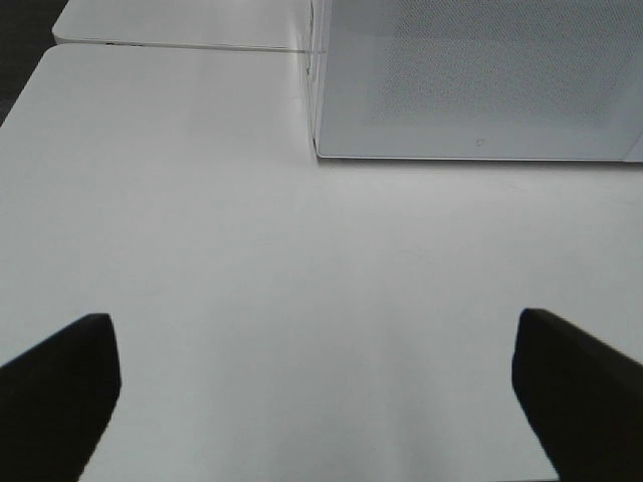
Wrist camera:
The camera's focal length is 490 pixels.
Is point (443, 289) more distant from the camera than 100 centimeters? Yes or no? No
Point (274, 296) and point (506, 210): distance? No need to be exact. Around 25 centimeters
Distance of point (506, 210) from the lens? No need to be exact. Around 50 centimeters
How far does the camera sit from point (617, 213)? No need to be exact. Around 50 centimeters
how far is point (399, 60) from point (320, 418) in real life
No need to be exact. Around 30 centimeters
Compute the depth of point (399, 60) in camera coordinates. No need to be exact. Around 44 centimeters
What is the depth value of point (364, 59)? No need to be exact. Around 43 centimeters
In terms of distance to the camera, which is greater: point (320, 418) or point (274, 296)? Point (274, 296)
